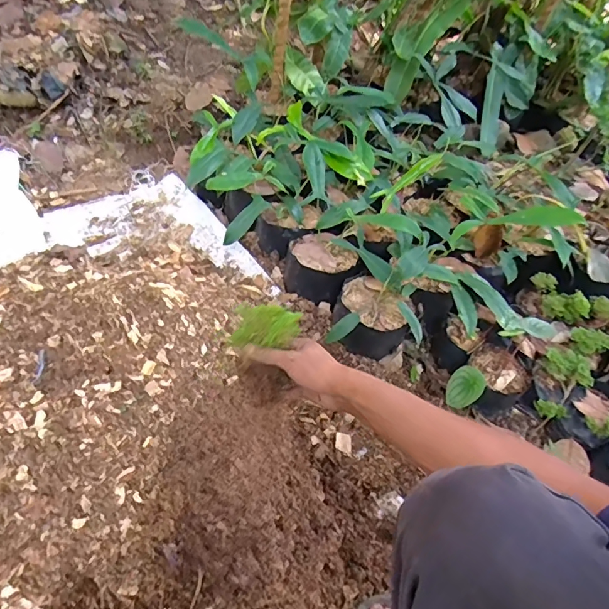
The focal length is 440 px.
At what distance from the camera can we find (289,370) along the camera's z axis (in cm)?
55.5

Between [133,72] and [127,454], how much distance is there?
125.5cm

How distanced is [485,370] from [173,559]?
2.116 feet

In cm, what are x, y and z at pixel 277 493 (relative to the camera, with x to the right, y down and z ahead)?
(-4.1, 28.9, 67.4)

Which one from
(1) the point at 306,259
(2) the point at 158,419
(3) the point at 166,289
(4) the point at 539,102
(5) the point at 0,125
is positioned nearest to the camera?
(2) the point at 158,419

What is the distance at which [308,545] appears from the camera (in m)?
0.660

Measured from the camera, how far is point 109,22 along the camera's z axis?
4.779 feet

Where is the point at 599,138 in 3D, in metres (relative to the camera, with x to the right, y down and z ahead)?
(1.006, -0.567, 1.506)

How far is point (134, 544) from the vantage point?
615 mm

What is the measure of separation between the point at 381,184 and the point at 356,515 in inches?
28.22

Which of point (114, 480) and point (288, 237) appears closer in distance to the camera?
point (114, 480)

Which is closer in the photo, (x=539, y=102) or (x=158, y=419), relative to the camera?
(x=158, y=419)

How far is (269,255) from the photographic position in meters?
1.068

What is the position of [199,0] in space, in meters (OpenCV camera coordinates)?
(-0.398, -1.148, 1.669)

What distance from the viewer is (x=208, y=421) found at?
0.707 meters

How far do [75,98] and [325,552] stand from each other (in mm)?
1348

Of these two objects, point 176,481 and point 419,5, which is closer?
point 176,481

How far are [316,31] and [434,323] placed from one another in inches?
31.46

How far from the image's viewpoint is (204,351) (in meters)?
0.779

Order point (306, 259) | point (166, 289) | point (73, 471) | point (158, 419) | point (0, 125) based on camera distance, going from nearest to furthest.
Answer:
1. point (73, 471)
2. point (158, 419)
3. point (166, 289)
4. point (306, 259)
5. point (0, 125)

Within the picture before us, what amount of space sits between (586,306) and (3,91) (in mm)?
1555

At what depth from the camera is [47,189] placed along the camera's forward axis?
118.5 centimetres

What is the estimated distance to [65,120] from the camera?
127.1cm
